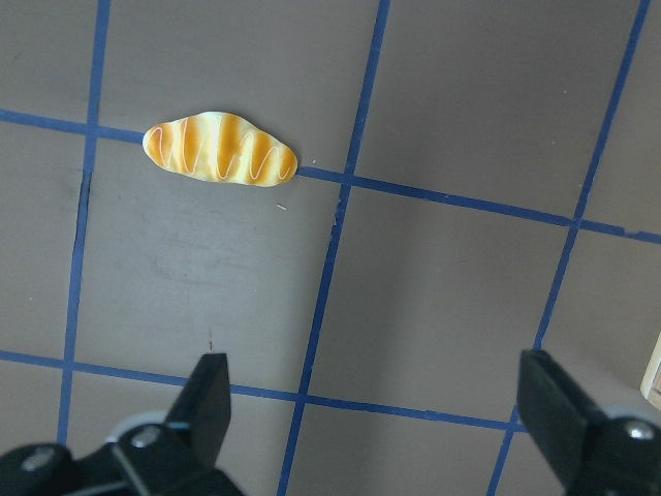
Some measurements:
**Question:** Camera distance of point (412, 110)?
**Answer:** 45.1 centimetres

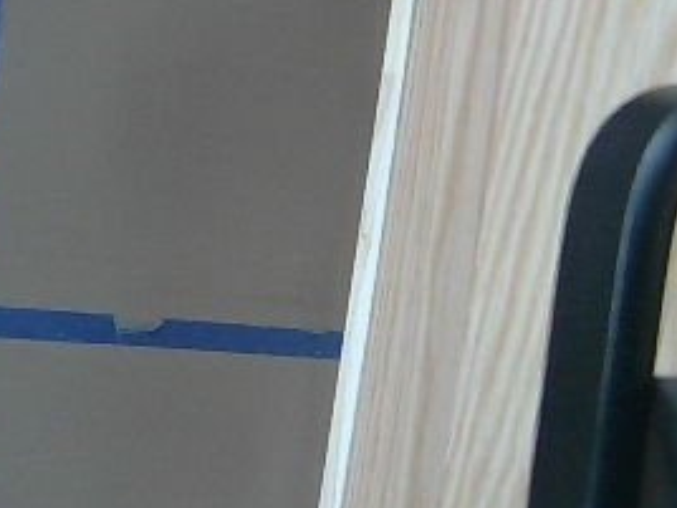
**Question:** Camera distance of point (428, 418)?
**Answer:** 35.1 centimetres

